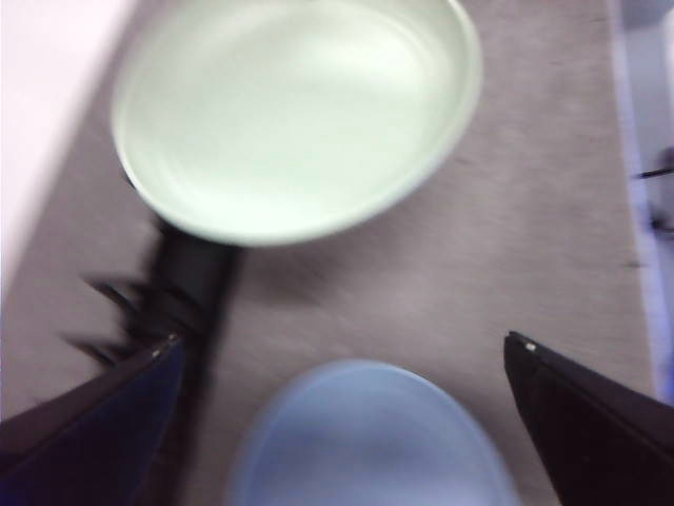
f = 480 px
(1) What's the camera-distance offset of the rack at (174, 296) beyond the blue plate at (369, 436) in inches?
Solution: 3.5 in
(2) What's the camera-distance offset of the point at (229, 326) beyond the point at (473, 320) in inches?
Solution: 4.0 in
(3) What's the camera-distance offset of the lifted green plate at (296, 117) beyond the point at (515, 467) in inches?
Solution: 8.9 in
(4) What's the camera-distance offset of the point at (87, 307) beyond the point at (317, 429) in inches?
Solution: 7.7 in
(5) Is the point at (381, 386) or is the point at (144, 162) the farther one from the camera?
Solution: The point at (381, 386)
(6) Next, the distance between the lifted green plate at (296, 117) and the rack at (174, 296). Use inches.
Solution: 8.4 in
